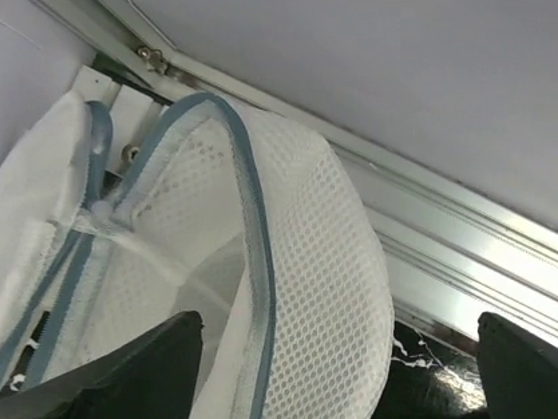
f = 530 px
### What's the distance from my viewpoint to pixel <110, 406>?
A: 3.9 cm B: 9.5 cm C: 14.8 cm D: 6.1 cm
B: 9.5 cm

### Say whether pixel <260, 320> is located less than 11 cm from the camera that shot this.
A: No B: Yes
A: No

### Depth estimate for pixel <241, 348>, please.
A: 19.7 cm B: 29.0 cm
A: 19.7 cm

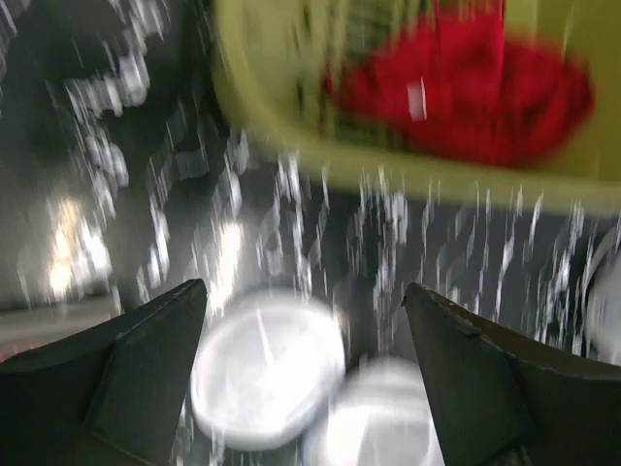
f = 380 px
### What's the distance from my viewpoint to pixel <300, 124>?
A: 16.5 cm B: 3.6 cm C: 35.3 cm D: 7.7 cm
C: 35.3 cm

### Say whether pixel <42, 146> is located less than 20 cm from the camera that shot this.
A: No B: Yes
A: No

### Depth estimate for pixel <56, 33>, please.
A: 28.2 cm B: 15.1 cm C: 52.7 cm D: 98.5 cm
A: 28.2 cm

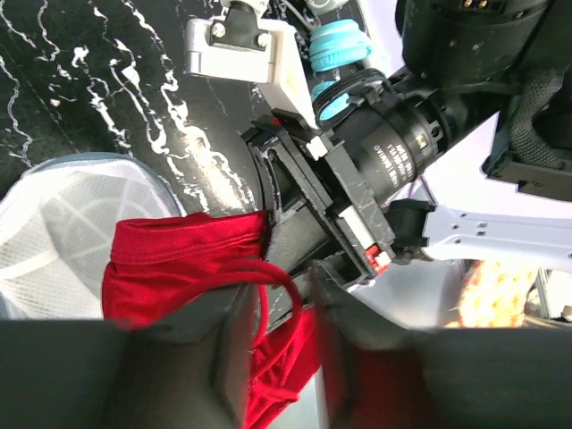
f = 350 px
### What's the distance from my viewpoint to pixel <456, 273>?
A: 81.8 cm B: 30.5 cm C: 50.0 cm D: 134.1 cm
A: 81.8 cm

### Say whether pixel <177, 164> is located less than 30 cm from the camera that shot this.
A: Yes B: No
B: No

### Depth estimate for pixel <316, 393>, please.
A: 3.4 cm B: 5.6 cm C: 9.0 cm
C: 9.0 cm

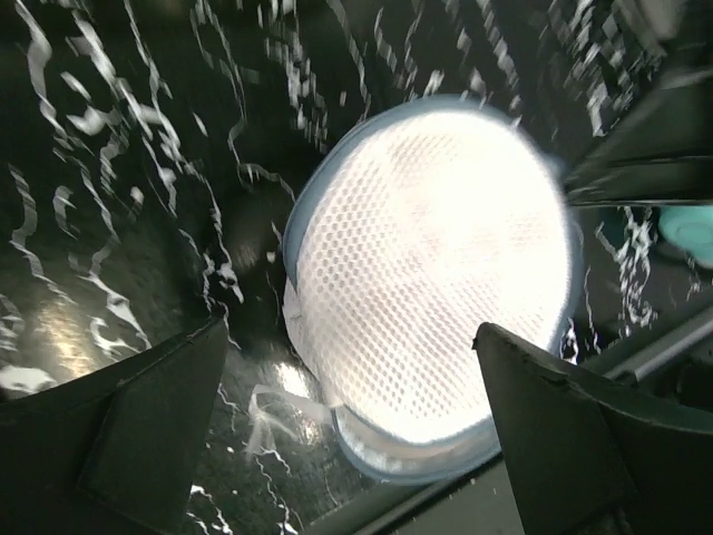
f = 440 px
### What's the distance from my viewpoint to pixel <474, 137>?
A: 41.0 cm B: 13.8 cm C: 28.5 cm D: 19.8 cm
D: 19.8 cm

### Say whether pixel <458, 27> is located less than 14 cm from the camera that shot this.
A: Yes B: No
B: No

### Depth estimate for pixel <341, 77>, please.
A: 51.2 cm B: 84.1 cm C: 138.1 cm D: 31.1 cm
D: 31.1 cm

